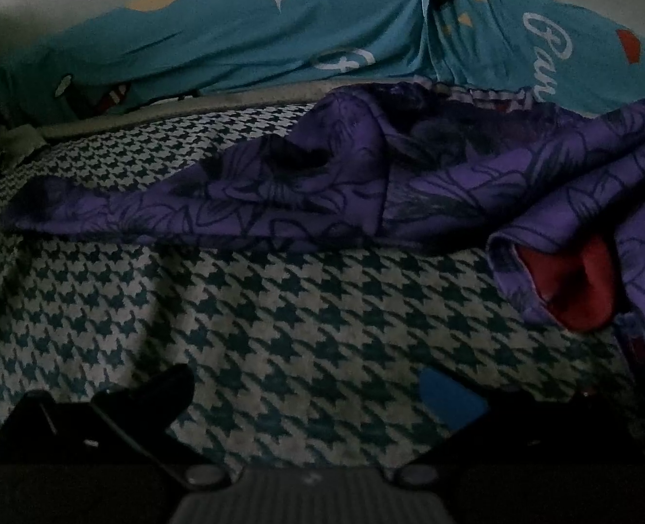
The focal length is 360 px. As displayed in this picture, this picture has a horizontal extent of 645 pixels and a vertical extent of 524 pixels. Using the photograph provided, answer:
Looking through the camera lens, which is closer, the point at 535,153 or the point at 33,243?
the point at 535,153

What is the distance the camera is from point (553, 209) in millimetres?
168

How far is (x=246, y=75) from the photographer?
1.338ft

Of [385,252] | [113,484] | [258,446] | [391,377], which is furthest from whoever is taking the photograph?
[385,252]

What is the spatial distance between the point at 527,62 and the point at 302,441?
0.49 metres

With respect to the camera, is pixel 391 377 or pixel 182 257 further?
pixel 182 257

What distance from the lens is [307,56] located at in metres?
0.39

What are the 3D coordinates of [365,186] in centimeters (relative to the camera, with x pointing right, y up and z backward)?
(2.7, 4.7, -22.3)

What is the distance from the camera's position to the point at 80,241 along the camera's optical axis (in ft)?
0.83

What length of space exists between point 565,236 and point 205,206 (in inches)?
8.38

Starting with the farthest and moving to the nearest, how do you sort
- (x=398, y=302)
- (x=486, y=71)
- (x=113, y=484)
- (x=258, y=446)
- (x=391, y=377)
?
(x=486, y=71), (x=398, y=302), (x=391, y=377), (x=258, y=446), (x=113, y=484)

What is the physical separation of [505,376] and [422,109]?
0.27m

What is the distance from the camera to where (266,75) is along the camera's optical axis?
40.5 cm

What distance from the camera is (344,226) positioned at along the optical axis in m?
0.21

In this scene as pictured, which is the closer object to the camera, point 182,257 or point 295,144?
point 182,257

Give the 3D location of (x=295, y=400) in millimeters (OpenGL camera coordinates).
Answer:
(-12, -66, -164)

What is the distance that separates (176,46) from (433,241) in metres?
0.41

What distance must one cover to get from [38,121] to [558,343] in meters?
0.70

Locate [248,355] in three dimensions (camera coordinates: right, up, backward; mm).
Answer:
(-38, -49, -183)

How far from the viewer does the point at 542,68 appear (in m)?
0.37

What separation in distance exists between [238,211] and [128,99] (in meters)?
0.36

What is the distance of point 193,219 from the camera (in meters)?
0.22

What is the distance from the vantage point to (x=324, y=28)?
37.5 cm
